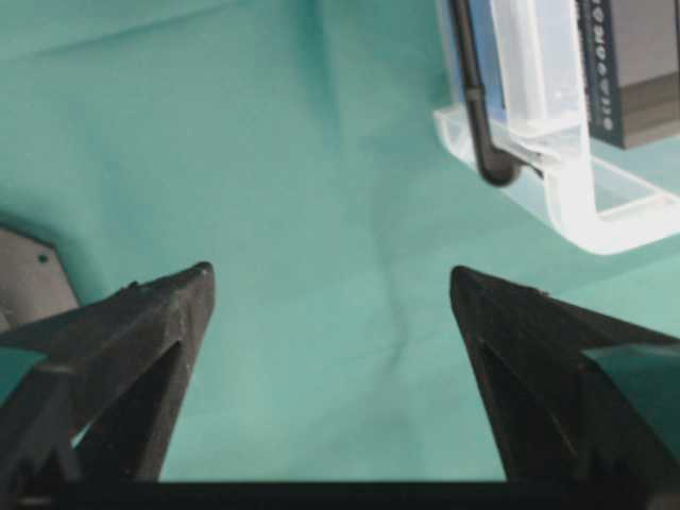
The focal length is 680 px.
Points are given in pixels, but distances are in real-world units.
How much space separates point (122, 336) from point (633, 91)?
0.275 m

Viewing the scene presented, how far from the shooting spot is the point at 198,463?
47.7 cm

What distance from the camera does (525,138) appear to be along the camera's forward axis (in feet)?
0.855

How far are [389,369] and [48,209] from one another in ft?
0.812

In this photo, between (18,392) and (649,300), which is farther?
(649,300)

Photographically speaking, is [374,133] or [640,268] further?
[640,268]

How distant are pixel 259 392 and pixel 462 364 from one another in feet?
0.484

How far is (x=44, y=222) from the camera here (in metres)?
0.390

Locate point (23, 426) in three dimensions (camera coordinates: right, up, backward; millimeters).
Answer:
(-40, -23, -88)

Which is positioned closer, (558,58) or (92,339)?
(92,339)

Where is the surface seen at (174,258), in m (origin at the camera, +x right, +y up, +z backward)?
(-0.094, -0.005, -0.415)

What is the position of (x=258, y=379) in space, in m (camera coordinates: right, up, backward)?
(-0.048, -0.088, -0.460)

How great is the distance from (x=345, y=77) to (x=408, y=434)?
0.266 m

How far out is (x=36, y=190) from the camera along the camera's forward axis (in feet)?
1.255

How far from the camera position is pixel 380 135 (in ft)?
1.357

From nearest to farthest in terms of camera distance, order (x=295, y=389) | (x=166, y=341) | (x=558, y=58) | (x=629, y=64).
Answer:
(x=166, y=341), (x=558, y=58), (x=629, y=64), (x=295, y=389)

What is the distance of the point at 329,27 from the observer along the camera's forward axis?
383 mm

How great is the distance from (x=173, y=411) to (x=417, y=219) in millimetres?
319

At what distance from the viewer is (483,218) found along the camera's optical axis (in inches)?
17.74

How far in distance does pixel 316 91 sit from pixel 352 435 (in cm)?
24.9

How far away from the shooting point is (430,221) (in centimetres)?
44.3

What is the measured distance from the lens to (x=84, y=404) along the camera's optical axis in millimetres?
96

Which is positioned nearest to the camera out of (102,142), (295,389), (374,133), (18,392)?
(18,392)
